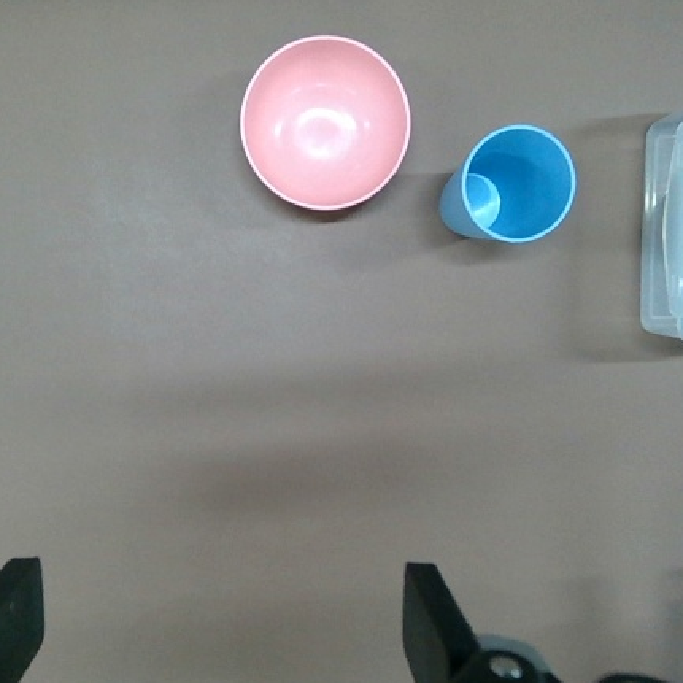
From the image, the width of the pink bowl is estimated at 0.137 m.
